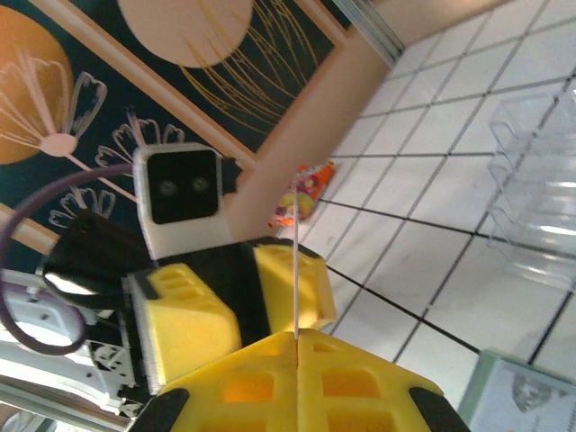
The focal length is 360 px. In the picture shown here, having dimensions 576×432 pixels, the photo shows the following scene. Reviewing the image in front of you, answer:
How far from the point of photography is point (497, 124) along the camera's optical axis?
0.413 meters

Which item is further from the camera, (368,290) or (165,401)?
(368,290)

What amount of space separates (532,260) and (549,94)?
206mm

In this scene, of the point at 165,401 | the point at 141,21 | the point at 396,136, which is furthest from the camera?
the point at 141,21

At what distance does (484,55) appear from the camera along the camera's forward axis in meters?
0.515

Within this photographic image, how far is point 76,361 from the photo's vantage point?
0.312 m

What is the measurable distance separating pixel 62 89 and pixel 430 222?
2.096 feet

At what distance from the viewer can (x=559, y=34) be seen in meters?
0.421

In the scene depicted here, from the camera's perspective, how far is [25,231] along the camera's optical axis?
62.6 centimetres

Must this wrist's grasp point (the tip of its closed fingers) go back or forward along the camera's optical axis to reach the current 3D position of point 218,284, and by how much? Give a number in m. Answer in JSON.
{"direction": "forward", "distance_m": 0.113}

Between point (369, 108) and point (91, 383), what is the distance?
2.135 ft

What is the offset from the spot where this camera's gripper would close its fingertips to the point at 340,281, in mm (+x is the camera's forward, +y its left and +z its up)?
(375, -68, -46)

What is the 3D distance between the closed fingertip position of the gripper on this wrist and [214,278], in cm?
12.0

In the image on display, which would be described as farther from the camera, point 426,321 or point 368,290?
point 368,290

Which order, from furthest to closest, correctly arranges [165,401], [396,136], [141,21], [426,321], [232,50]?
[232,50]
[141,21]
[396,136]
[426,321]
[165,401]

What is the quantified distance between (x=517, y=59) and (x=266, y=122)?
0.453 m

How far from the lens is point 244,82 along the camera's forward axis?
0.726m

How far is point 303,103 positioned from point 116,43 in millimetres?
376

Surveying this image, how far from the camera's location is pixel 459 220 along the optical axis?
14.70 inches

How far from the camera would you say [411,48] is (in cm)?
73.7

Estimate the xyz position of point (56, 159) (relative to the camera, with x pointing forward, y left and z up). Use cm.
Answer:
(62.7, 41.2, 10.7)

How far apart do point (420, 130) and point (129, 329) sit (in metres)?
0.484

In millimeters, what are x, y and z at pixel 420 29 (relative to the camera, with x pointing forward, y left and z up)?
(738, -278, 399)

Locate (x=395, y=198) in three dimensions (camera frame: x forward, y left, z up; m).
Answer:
(0.482, -0.146, 0.029)

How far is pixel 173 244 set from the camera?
0.205m

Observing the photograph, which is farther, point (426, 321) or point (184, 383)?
point (426, 321)

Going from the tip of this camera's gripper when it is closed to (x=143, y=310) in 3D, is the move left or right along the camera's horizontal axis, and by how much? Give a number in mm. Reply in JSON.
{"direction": "left", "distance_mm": 61}
